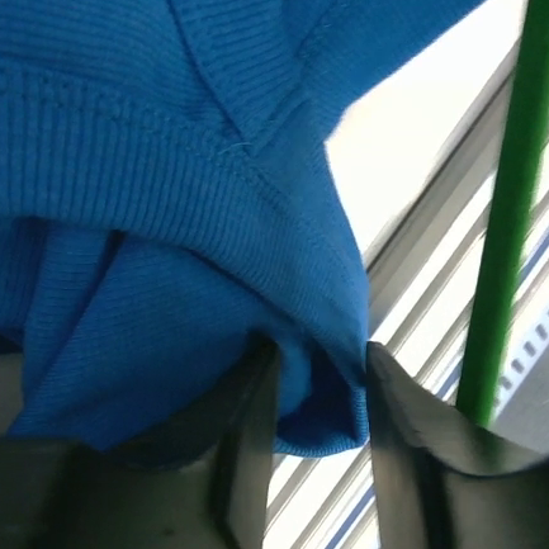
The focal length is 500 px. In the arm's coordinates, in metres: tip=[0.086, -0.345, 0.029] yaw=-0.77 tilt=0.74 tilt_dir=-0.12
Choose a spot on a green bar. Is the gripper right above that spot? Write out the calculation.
Green bar: at (545, 29)
Spot straight below the gripper: (320, 354)
Error right in the picture ≈ 0.021 m
Error up in the picture ≈ 0.086 m
Picture right, in the arm's axes = (cos(yaw), sin(yaw)) = (cos(-0.77), sin(-0.77)) = (0.718, -0.696)
Picture up, in the arm's axes = (-sin(yaw), cos(yaw)) = (0.696, 0.718)
Move = error right × picture right + error up × picture up = 0.021 × (0.718, -0.696) + 0.086 × (0.696, 0.718) = (0.075, 0.047) m
New position = tip + move = (0.086, -0.345) + (0.075, 0.047) = (0.161, -0.298) m
Distance to move = √(0.075² + 0.047²) = 0.089 m
Lined up (within 0.02 m)? 0.089 ≥ 0.02, so no
